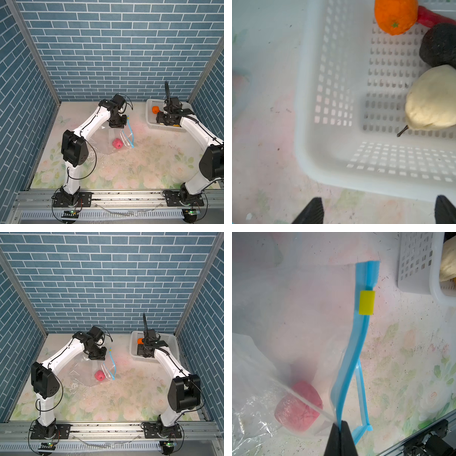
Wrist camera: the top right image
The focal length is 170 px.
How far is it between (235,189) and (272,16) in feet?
0.916

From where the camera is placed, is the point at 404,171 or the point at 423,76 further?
the point at 423,76

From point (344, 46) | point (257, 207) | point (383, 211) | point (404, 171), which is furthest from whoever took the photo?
point (257, 207)

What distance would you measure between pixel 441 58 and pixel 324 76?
14.2 cm

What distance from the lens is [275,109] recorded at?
31.2 centimetres

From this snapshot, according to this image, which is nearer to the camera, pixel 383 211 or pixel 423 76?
pixel 423 76

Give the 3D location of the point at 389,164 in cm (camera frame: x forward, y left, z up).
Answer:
(17.7, -5.0, -5.2)

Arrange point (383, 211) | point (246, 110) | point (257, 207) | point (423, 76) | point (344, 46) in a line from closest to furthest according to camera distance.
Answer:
point (423, 76)
point (344, 46)
point (383, 211)
point (257, 207)
point (246, 110)

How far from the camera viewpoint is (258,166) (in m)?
0.311

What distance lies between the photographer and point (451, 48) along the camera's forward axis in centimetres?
18.5

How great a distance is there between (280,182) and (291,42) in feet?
0.708

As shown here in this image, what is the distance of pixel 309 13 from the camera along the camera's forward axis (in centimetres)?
18.5

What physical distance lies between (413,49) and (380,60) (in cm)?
5.3

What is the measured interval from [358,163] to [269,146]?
185 millimetres

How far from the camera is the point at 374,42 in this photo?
0.879 ft

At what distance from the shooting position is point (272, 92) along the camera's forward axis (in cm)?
31.7

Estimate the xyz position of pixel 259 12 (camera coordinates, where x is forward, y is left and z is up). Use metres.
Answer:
(0.342, 0.147, 0.169)

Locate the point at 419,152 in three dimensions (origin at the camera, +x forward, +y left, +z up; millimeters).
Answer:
(209, -99, -49)

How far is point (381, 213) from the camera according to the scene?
246 millimetres

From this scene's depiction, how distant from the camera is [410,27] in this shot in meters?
0.229

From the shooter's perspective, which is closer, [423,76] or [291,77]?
[423,76]

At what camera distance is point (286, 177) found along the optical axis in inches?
11.60

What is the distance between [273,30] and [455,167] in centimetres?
34.6
